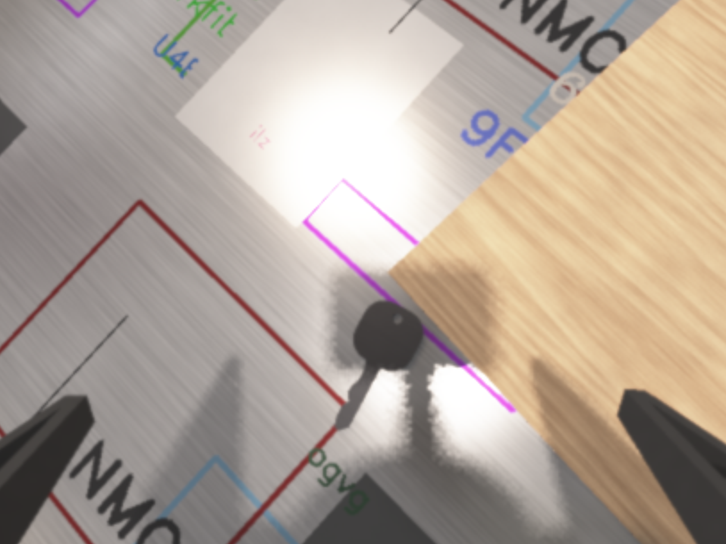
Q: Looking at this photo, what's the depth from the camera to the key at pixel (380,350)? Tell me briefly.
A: Estimated at 18.5cm.
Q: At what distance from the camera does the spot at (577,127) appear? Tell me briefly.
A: Roughly 18.7cm from the viewpoint.
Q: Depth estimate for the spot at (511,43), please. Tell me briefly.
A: 19.8cm from the camera.
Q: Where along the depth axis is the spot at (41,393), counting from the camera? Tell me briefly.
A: Depth: 20.7cm.
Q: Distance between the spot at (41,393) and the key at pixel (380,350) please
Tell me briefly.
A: It comes to 15.2cm.
